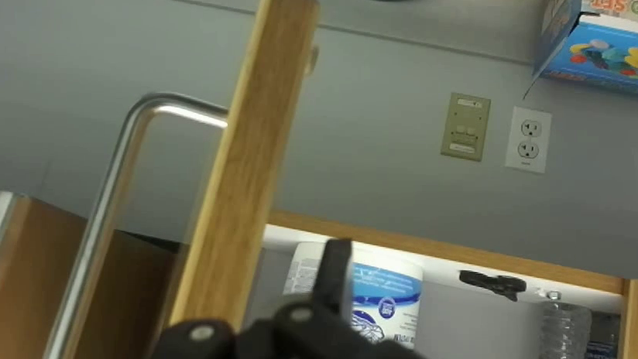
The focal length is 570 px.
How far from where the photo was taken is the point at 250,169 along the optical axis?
17.0 cm

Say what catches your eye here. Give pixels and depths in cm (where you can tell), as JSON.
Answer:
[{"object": "wooden cabinet", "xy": [451, 253], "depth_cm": 59.0}, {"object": "dark packet", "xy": [601, 351], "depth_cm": 71.2}, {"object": "white tub", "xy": [389, 294], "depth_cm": 63.5}, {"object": "grey wall", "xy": [629, 179], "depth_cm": 91.7}, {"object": "clear plastic bottle", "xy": [563, 340]}, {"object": "beige switch plate", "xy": [466, 126], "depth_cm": 97.6}]

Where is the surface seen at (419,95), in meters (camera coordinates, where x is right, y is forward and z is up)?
(0.180, 1.005, 0.151)

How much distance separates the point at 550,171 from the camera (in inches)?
36.82

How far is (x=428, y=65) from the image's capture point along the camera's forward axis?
3.343 ft

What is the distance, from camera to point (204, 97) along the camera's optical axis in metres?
1.05

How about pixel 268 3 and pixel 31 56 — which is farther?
pixel 31 56

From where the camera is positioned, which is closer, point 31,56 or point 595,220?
point 595,220

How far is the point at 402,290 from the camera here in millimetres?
645

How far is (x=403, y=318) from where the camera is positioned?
640mm

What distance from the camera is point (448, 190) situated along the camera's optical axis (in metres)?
0.95

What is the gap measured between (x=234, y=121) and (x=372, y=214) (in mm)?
792

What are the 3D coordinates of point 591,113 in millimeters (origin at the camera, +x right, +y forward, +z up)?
(481, 954, 118)

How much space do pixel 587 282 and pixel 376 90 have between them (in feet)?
1.84

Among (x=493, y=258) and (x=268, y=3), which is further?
(x=493, y=258)

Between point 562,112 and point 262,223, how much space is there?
0.92 m

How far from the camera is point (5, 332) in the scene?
0.38 metres

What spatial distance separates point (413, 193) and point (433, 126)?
0.416 ft
